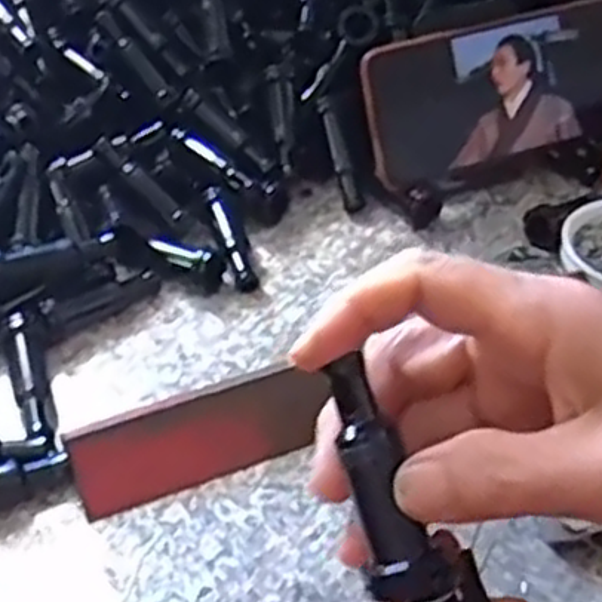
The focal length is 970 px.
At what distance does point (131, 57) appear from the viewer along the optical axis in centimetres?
56.0

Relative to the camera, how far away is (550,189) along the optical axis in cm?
58.9

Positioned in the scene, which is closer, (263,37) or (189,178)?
(189,178)

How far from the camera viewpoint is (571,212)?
539 mm

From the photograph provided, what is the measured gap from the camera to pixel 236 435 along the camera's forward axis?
1.407 feet

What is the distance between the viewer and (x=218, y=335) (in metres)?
0.490

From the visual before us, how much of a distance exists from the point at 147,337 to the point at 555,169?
27.3 cm

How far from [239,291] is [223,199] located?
6.0 centimetres

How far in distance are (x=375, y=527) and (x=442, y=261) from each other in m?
0.074

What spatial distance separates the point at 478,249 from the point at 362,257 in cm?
6.6

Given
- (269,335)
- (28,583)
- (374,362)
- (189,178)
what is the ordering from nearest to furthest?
(374,362), (28,583), (269,335), (189,178)

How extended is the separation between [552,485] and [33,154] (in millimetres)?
356

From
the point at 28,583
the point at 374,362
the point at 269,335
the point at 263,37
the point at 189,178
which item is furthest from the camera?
the point at 263,37

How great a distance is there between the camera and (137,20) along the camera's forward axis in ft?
1.870

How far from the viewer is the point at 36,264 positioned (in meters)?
0.476

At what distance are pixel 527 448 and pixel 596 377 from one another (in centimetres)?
2.5

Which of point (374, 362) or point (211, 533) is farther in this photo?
point (211, 533)

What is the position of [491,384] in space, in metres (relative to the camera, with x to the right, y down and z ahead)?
(0.053, 0.023, 0.278)

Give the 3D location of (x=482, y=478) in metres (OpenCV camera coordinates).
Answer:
(0.045, 0.044, 0.251)

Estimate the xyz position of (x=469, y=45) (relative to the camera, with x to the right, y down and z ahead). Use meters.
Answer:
(0.092, -0.141, 0.536)

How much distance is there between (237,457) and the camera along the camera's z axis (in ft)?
1.405

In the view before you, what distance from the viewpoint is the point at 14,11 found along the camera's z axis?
1.824 ft

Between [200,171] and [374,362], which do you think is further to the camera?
[200,171]
